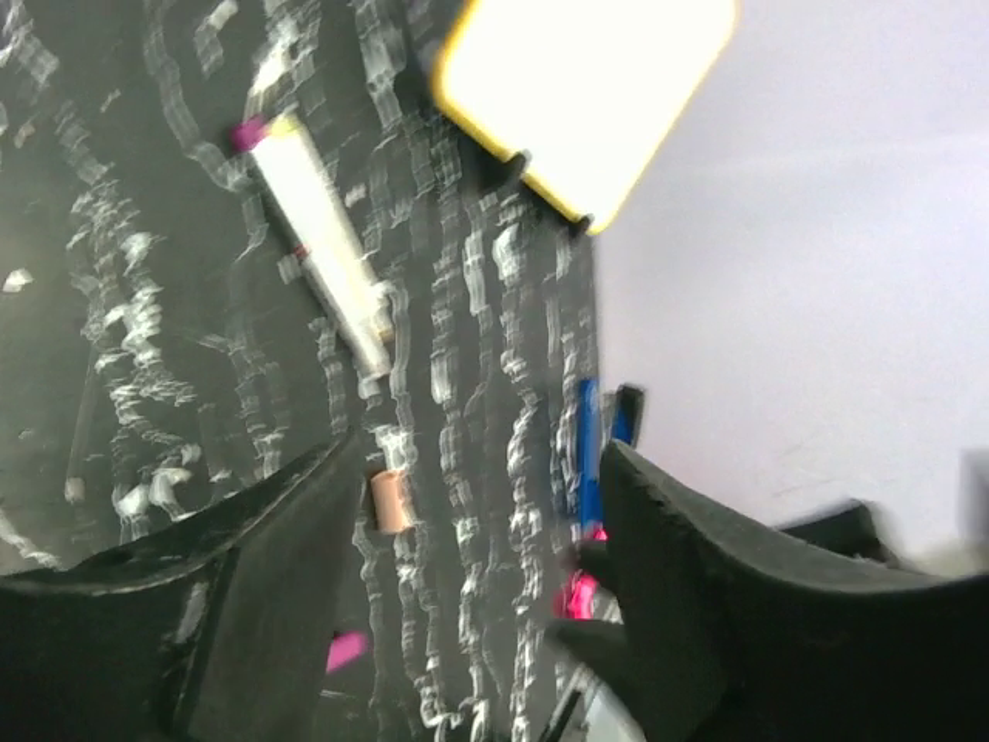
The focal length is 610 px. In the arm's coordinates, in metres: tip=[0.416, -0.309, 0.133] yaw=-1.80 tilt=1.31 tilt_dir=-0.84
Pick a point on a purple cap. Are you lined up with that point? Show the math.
Purple cap: at (249, 132)
Going straight down, the gripper lands at: (153, 436)
Error right in the image ≈ 0.030 m
Error up in the image ≈ 0.114 m
Image right, in the arm's axes = (cos(yaw), sin(yaw)) = (cos(-1.80), sin(-1.80)) = (-0.227, -0.974)
Image up, in the arm's axes = (-sin(yaw), cos(yaw)) = (0.974, -0.227)
Move = error right × image right + error up × image up = 0.030 × (-0.227, -0.974) + 0.114 × (0.974, -0.227) = (0.104, -0.055) m
New position = tip + move = (0.416, -0.309) + (0.104, -0.055) = (0.520, -0.364) m
Length of the move = √(0.104² + (-0.055)²) = 0.118 m
Lined up (within 0.02 m)? 0.118 ≥ 0.02, so no
